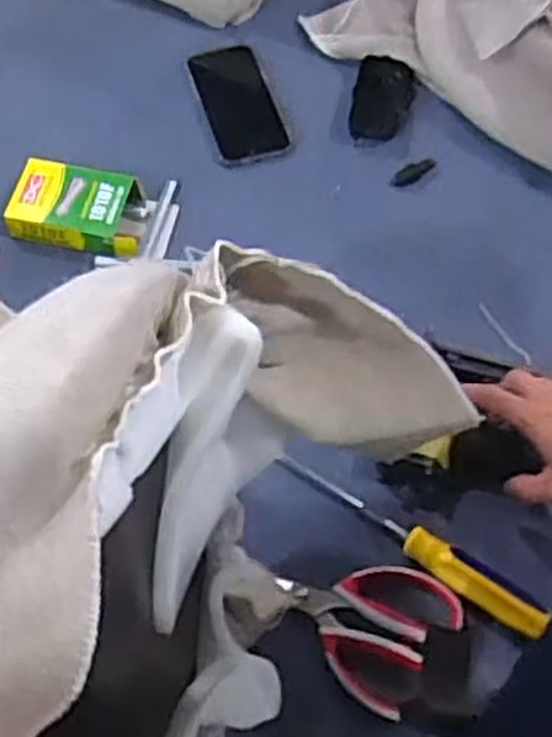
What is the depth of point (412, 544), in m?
0.69
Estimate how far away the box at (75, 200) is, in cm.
88.5
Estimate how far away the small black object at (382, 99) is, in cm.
96.3
